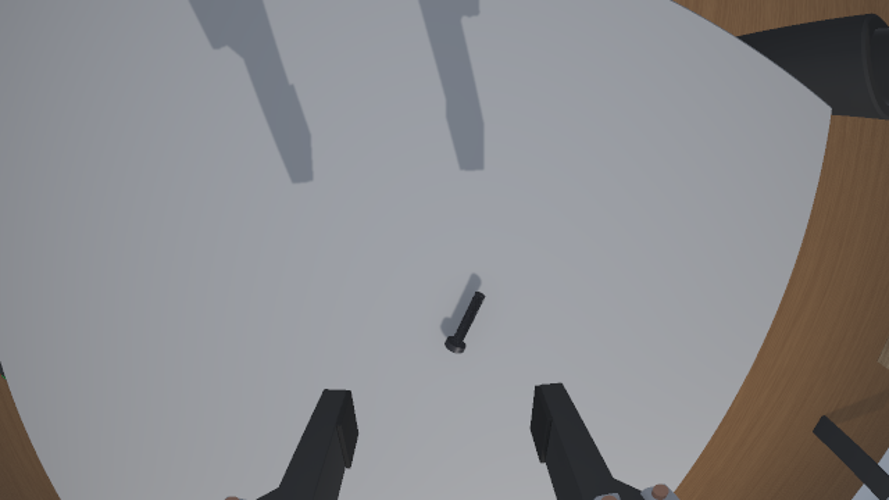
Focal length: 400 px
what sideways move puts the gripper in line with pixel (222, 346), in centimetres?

Best guess: 13.4 cm left.

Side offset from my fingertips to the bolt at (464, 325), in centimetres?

1.2 cm right, approximately.

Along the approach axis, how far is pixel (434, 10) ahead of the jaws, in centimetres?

Roughly 7.5 cm ahead of the tips.

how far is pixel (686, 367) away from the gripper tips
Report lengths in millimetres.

Roughly 195 mm.

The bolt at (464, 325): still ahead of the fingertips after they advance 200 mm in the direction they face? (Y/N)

N

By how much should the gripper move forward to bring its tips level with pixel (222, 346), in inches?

2.9 in ahead.

